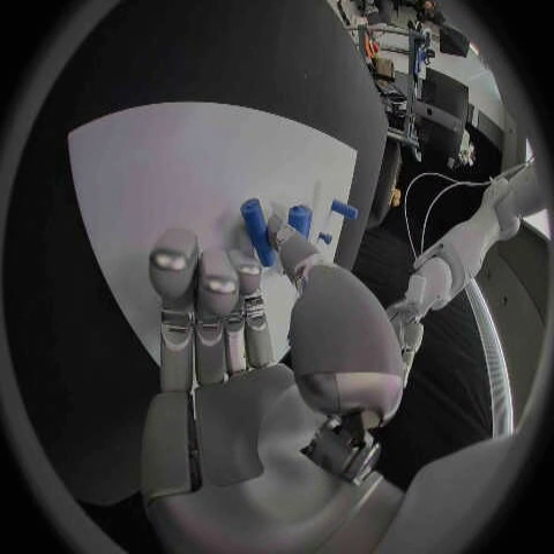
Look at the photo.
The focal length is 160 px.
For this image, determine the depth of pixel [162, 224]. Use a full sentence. The depth of pixel [162, 224] is 3.2 inches.
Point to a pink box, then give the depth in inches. I can't find the pink box in this picture.
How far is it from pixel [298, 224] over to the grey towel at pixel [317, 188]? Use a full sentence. I don't see the grey towel anywhere in the frame.
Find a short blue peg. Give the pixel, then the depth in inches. [255, 231], 4.9 inches
